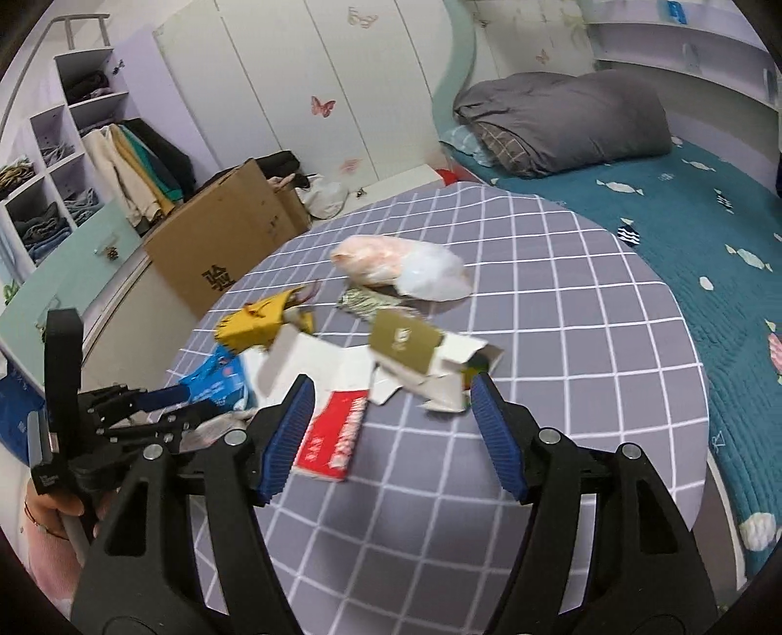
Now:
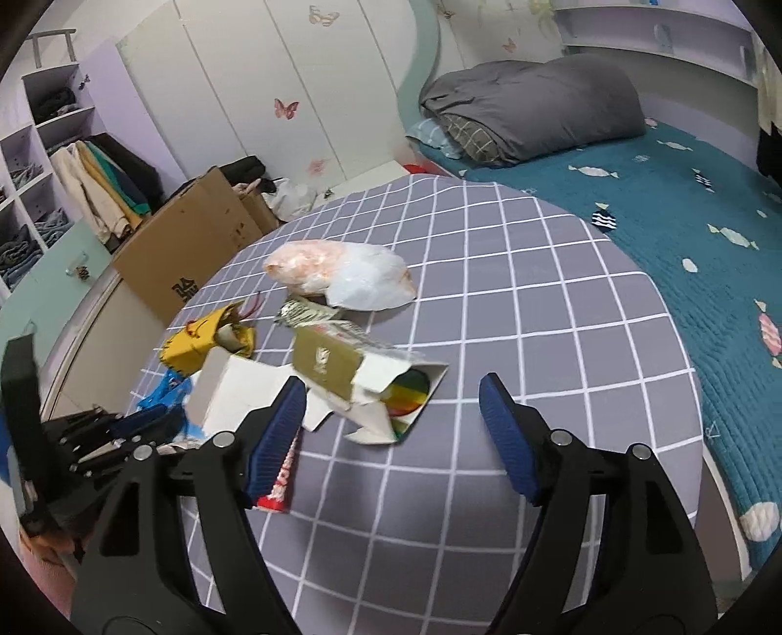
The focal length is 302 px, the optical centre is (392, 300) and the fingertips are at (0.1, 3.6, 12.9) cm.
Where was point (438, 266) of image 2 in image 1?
[490, 267]
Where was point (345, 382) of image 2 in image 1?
[424, 358]
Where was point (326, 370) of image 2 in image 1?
[405, 347]
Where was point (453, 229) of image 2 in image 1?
[502, 235]
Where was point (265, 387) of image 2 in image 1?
[332, 365]
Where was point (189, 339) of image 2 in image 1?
[251, 319]
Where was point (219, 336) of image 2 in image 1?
[285, 316]
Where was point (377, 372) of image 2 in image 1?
[458, 349]
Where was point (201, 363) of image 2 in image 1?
[269, 339]
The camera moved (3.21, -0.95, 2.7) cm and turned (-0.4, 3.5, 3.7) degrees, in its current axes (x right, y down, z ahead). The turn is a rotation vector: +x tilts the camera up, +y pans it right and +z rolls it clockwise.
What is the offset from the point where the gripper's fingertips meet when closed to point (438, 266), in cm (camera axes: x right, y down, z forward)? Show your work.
Match in image 1: (490, 267)
Lens distortion: too large to triangulate
Estimated depth ≈ 22.7 cm
Right of the camera = (x − centre x) × depth ÷ focal length = (438 − 392) × 22.7 ÷ 302 = 3.5 cm
Down from the camera = (y − centre y) × depth ÷ focal length = (266 − 300) × 22.7 ÷ 302 = -2.6 cm
Offset = (right, down, depth) − fingertips = (3.5, -2.6, 22.7) − (0.1, 3.6, 12.9) = (3.4, -6.2, 9.8) cm
Is that point where the fingertips would close? no
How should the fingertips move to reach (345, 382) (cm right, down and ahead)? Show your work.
Match in image 1: (424, 358)
Lens distortion: small
With the camera's turn undone = (424, 358) rotated by (0.4, -3.5, -3.7) degrees = (409, 354)
Parallax in x = 409 − 345 = 64 px
Pixels from centre = 409 − 392 = 17 px
Depth = (focal length × move right − pixels from centre × move ahead) ÷ parallax = (302 × 3.21 − 17 × 2.7) ÷ 64 = (969.42 − 45.9) ÷ 64 = 923.52 ÷ 64 = 14.4 cm
Right of the camera = (x − centre x) × depth ÷ focal length = (345 − 392) × 14.4 ÷ 302 = -2.2 cm
Down from the camera = (y − centre y) × depth ÷ focal length = (382 − 300) × 14.4 ÷ 302 = 3.9 cm
Offset = (right, down, depth) − fingertips = (-2.2, 3.9, 14.4) − (0.1, 3.6, 12.9) = (-2.3, 0.3, 1.5) cm
Is that point where the fingertips would close? maybe
